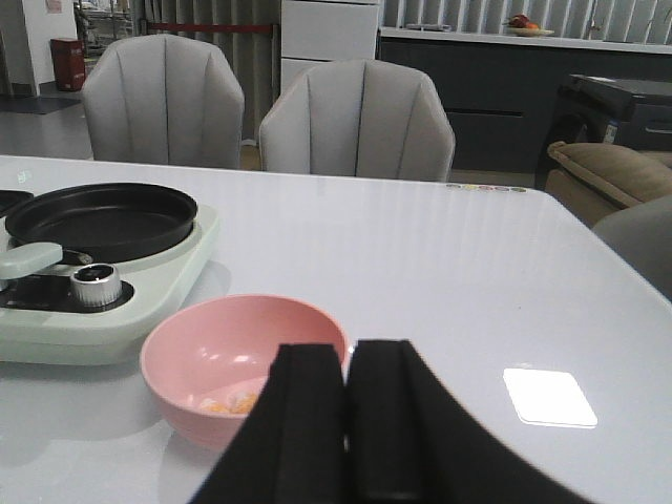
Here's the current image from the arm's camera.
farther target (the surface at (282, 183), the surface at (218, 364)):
the surface at (282, 183)
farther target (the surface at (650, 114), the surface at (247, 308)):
the surface at (650, 114)
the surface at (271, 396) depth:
9.1cm
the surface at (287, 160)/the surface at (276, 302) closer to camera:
the surface at (276, 302)
